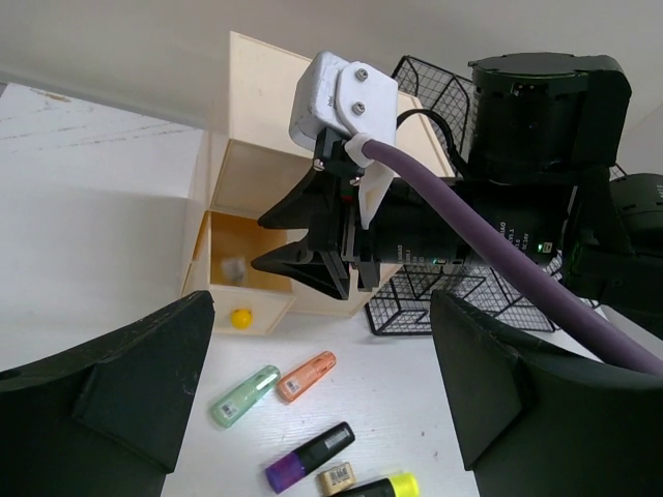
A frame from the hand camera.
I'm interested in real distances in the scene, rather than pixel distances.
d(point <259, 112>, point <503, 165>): 20.9 cm.
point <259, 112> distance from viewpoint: 33.4 cm.
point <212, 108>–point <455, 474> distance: 49.7 cm.
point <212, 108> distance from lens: 41.3 cm.
